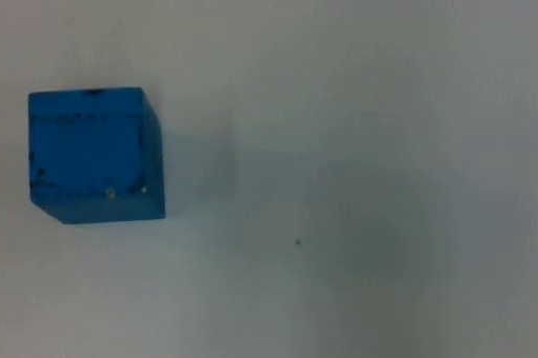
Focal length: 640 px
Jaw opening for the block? 6.1 cm
